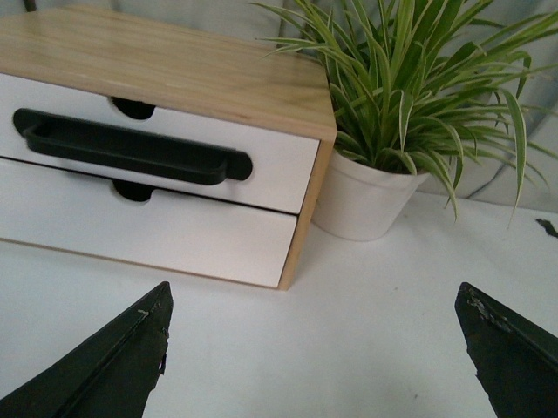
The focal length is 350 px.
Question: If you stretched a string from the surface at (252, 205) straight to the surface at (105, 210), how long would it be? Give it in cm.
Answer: Just about 15.3cm.

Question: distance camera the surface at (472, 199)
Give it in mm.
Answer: Somewhere near 700mm.

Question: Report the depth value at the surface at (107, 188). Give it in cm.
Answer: The surface at (107, 188) sits about 33.9cm away.

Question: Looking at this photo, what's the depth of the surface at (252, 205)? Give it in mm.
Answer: That's 347mm.

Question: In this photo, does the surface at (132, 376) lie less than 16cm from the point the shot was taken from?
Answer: Yep.

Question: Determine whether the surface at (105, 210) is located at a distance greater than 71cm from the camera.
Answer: Nope.

